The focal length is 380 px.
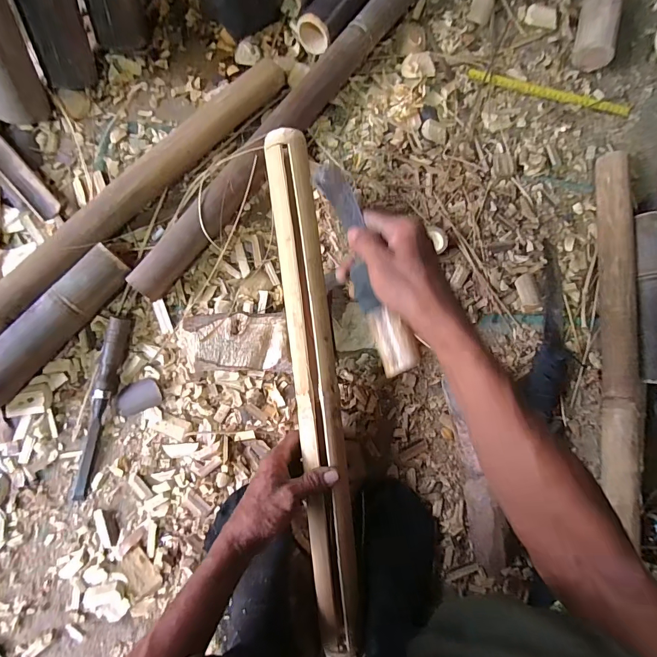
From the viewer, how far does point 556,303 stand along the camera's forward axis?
23.28 inches

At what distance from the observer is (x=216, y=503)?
507 millimetres

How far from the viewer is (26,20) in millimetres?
482

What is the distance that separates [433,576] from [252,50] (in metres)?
0.822

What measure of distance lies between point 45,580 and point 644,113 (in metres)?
1.155

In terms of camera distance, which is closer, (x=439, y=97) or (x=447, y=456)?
(x=447, y=456)

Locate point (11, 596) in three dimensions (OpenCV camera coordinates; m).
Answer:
(-0.390, 0.330, 0.465)

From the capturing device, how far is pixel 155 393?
1.698 ft

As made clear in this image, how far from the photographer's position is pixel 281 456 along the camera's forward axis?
454 mm

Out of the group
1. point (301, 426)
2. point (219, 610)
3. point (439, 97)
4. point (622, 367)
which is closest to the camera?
point (219, 610)

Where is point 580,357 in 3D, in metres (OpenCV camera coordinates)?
(0.395, 0.046, 0.590)

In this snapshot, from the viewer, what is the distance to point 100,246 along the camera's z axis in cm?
49.2

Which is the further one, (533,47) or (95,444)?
(533,47)

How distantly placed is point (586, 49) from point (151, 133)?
72.1 cm

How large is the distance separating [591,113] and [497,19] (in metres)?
0.232

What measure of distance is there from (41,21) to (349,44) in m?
0.404

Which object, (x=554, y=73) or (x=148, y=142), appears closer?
(x=148, y=142)

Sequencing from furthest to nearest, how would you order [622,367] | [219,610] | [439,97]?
[439,97]
[622,367]
[219,610]

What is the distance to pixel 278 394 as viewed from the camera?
1.753 feet

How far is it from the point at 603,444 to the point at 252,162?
2.143 ft

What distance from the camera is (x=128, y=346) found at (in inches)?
20.34

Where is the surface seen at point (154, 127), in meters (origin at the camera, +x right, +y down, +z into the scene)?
(-0.263, -0.305, 0.571)

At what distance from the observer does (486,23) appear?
655 mm
